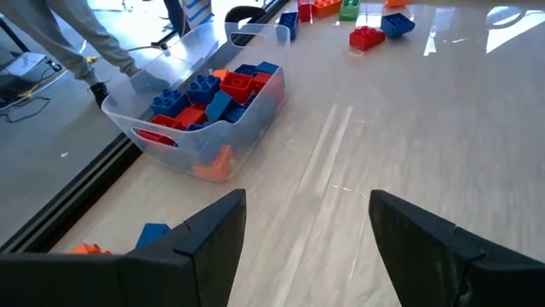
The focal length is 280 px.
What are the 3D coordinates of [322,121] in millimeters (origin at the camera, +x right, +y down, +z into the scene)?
(56, -42, 331)

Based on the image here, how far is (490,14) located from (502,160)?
0.326 metres

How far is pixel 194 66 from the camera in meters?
0.393

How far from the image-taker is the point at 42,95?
2.287m

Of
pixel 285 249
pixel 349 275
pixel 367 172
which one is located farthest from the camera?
pixel 367 172

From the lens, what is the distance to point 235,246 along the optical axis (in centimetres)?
9.0

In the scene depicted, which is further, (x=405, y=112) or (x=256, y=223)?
(x=405, y=112)

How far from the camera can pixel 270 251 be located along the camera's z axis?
0.761 feet

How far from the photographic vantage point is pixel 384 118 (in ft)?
1.045

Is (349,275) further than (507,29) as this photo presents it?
No

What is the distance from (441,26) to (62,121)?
238.5 cm

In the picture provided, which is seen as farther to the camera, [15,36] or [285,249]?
[15,36]

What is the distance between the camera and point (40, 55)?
250.3 cm

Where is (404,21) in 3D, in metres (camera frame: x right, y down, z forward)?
(0.202, -0.210, 0.426)

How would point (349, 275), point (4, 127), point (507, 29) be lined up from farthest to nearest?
point (4, 127) → point (507, 29) → point (349, 275)

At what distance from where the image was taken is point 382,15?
1.464 feet

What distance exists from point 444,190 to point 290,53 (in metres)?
0.313

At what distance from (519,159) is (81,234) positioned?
0.428 metres

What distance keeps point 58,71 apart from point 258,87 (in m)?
3.081

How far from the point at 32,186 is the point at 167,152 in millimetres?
1844

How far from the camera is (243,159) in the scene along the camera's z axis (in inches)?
12.02

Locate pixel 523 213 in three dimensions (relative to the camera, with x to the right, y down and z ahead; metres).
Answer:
(0.201, 0.046, 0.221)

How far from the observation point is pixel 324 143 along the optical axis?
0.305 m
